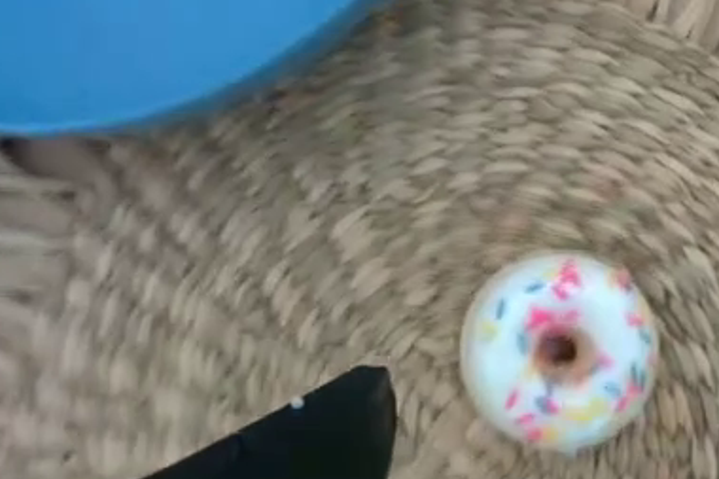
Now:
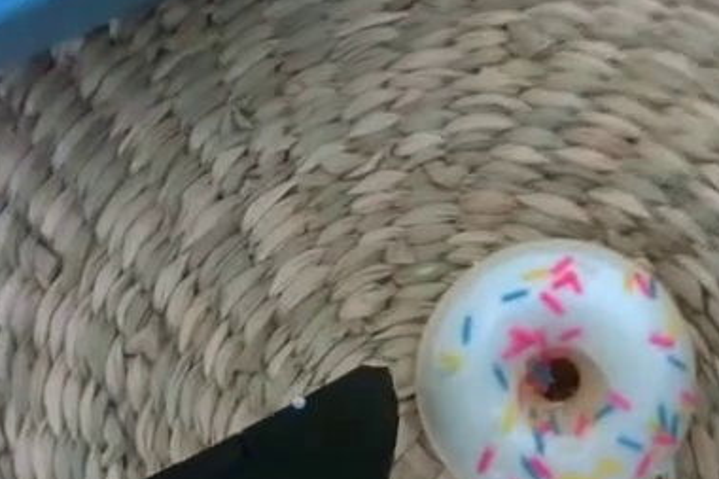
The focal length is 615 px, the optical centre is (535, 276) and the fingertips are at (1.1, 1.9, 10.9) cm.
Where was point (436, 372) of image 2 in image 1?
[477, 340]
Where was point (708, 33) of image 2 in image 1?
[672, 107]
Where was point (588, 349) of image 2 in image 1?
[583, 326]
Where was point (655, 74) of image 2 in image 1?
[634, 137]
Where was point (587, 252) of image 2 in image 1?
[583, 261]
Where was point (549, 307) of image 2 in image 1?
[557, 296]
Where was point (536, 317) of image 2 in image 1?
[548, 302]
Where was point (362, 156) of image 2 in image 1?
[420, 189]
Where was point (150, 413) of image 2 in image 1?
[257, 374]
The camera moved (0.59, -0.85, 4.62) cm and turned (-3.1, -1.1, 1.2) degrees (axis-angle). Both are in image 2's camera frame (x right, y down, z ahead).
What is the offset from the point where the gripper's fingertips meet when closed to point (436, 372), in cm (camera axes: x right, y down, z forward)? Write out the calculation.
In image 1: (477, 340)
Lens distortion: small
With the camera's turn undone = (477, 340) rotated by (3.1, 1.1, -1.2) degrees = (490, 308)
Disparity in y = 308 − 372 = -64 px
Pixels from centre = 308 − 276 = 32 px
Depth = (focal length × move down − pixels from centre × move ahead) ÷ disparity = (615 × (-0.85) − 32 × 4.62) ÷ (-64) = (-522.75 − 147.84) ÷ (-64) = -670.59 ÷ (-64) = 10.5 cm
Right of the camera = (x − centre x) × depth ÷ focal length = (436 − 535) × 10.5 ÷ 615 = -1.7 cm
Down from the camera = (y − centre y) × depth ÷ focal length = (372 − 276) × 10.5 ÷ 615 = 1.6 cm
From the fingertips = (right, down, depth) − fingertips = (-1.7, 1.6, 10.5) − (1.1, 1.9, 10.9) = (-2.8, -0.3, -0.4) cm
Would the fingertips close on that exact spot? maybe
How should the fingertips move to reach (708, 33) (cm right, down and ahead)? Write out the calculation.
In image 1: (672, 107)
Lens distortion: small
With the camera's turn undone = (672, 107) rotated by (3.1, 1.1, -1.2) degrees = (683, 67)
Disparity in y = 67 − 33 = 34 px
Pixels from centre = 67 − 276 = -209 px
Depth = (focal length × move down − pixels from centre × move ahead) ÷ disparity = (615 × (-0.85) − (-209) × 4.62) ÷ 34 = (-522.75 − (-965.58)) ÷ 34 = 442.83 ÷ 34 = 13.0 cm
Right of the camera = (x − centre x) × depth ÷ focal length = (708 − 535) × 13.0 ÷ 615 = 3.7 cm
Down from the camera = (y − centre y) × depth ÷ focal length = (33 − 276) × 13.0 ÷ 615 = -5.1 cm
From the fingertips = (right, down, depth) − fingertips = (3.7, -5.1, 13.0) − (1.1, 1.9, 10.9) = (2.6, -7.0, 2.1) cm
Would the fingertips close on that exact spot? no
